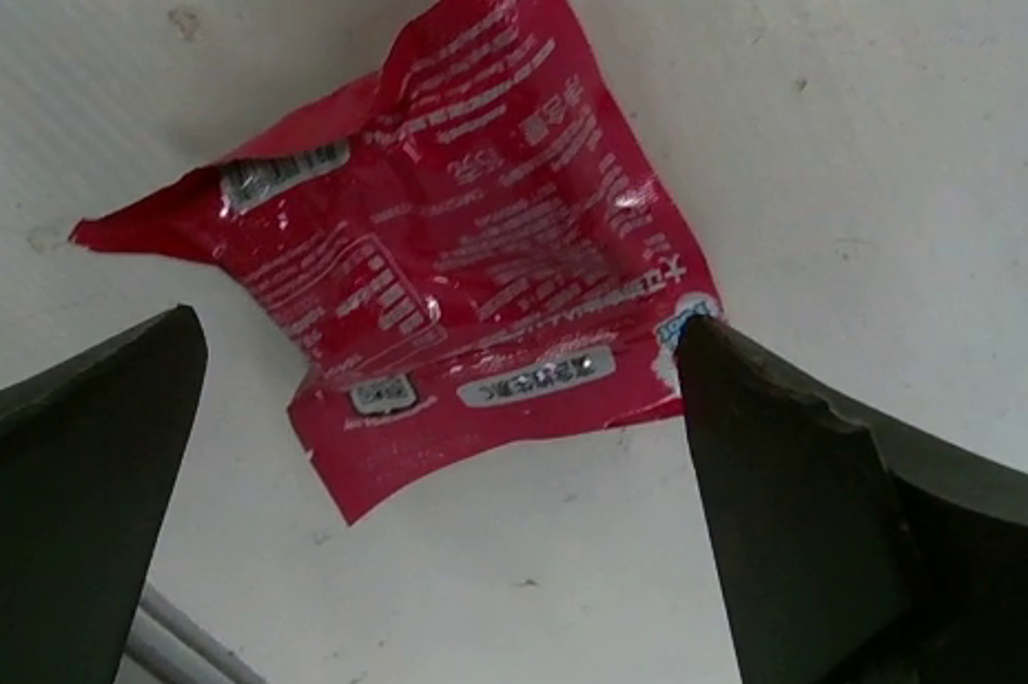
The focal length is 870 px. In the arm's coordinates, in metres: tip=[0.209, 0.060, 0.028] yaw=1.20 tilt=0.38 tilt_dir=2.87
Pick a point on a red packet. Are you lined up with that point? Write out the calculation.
Red packet: at (433, 233)
Where the gripper would land: (442, 300)
Gap right in the picture ≈ -0.002 m
Gap up in the picture ≈ 0.014 m
Picture right, in the arm's axes = (cos(yaw), sin(yaw)) = (cos(1.20), sin(1.20)) = (0.362, 0.932)
Picture up, in the arm's axes = (-sin(yaw), cos(yaw)) = (-0.932, 0.362)
Move = gap right × picture right + gap up × picture up = -0.002 × (0.362, 0.932) + 0.014 × (-0.932, 0.362) = (-0.014, 0.003) m
Goal = tip + move = (0.209, 0.060) + (-0.014, 0.003) = (0.195, 0.063) m
Length of the move = √((-0.014)² + 0.003²) = 0.014 m
Lined up (within 0.02 m)? 0.014 < 0.02, so yes
